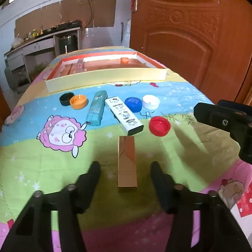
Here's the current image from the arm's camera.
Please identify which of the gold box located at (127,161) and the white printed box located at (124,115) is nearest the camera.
The gold box
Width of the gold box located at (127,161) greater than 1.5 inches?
No
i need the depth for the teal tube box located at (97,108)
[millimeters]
175 millimeters
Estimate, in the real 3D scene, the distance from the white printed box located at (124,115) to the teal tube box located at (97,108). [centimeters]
4.3 centimeters
